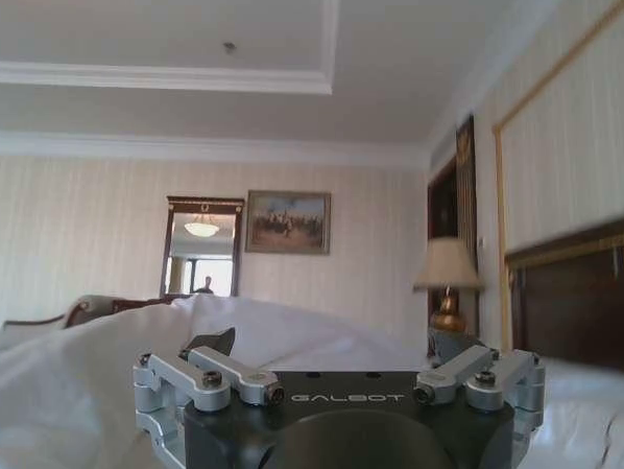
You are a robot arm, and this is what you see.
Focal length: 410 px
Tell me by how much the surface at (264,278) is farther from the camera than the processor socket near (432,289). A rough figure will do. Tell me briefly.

I don't see the processor socket anywhere in the frame.

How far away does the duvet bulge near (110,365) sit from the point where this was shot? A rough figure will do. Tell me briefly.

The depth of the duvet bulge near (110,365) is 0.4 meters.

